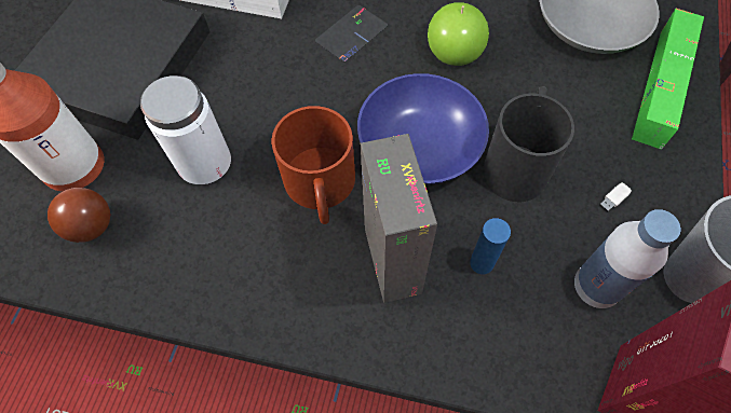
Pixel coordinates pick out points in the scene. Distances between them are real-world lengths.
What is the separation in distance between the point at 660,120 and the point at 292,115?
0.413 metres

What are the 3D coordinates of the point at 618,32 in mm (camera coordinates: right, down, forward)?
(336, -232, 737)

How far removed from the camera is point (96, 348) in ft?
3.970

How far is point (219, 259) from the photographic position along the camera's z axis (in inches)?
23.89

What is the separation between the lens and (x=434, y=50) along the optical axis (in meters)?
0.692

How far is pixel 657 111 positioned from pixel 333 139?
0.373m

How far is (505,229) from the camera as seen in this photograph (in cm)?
52.4

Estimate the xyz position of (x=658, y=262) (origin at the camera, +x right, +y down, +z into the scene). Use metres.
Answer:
(0.253, 0.048, 0.472)

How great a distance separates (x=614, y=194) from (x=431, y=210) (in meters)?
0.300

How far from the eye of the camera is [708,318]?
38.1 cm

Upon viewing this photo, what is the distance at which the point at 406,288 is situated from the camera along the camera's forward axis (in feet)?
1.817

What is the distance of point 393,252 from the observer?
46.1cm

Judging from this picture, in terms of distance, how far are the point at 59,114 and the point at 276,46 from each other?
0.274m

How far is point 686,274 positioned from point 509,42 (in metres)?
0.370

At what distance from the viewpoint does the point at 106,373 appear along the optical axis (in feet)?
3.891

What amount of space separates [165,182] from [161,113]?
0.126 meters

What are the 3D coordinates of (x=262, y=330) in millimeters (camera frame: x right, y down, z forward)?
(-103, 125, 570)

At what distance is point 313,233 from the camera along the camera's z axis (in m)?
0.618
